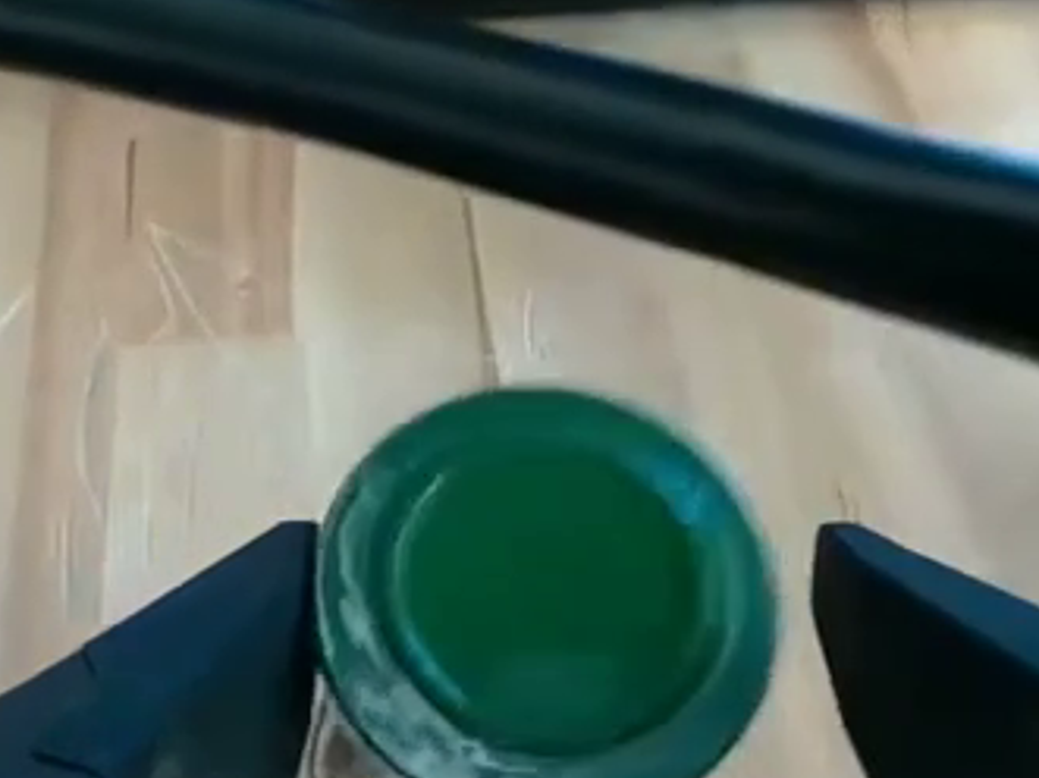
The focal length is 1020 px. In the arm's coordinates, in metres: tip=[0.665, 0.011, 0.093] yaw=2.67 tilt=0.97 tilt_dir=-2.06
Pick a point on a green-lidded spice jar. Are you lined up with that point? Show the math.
Green-lidded spice jar: pixel (547, 575)
Where the gripper would land if it went straight down: (574, 562)
Gap right in the picture ≈ -0.004 m
Gap up in the picture ≈ -0.006 m
Picture right, in the arm's axes = (cos(yaw), sin(yaw)) = (cos(2.67), sin(2.67)) = (-0.891, 0.454)
Picture up, in the arm's axes = (-sin(yaw), cos(yaw)) = (-0.454, -0.891)
Move = gap right × picture right + gap up × picture up = -0.004 × (-0.891, 0.454) + (-0.006) × (-0.454, -0.891) = (0.006, 0.004) m
Goal = tip + move = (0.665, 0.011) + (0.006, 0.004) = (0.671, 0.015) m
Distance to move = √(0.006² + 0.004²) = 0.007 m
Lined up (within 0.02 m)? 0.007 < 0.02, so yes
